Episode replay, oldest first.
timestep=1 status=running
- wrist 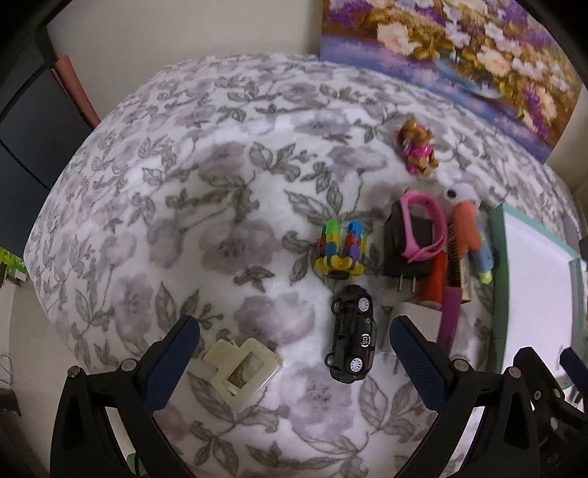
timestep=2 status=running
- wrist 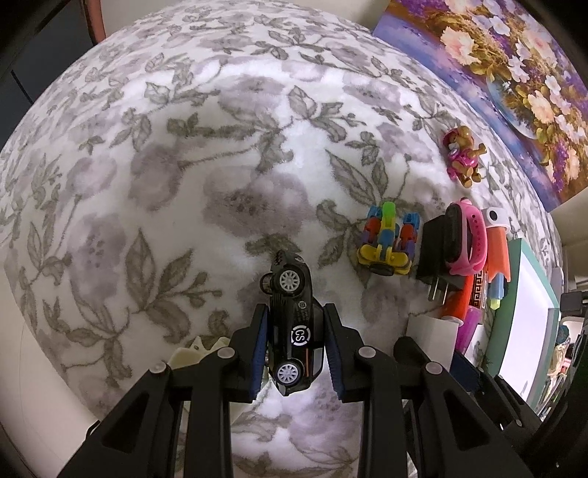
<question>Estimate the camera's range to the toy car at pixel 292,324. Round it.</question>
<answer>0.10 metres.</answer>
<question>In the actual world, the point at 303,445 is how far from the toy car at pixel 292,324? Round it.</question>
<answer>0.11 metres.</answer>
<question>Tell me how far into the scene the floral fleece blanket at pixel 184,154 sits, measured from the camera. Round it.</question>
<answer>0.15 metres.</answer>
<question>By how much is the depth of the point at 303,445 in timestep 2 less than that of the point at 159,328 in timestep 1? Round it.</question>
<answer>0.06 metres.</answer>
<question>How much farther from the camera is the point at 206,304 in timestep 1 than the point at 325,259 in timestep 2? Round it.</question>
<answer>0.04 metres.</answer>
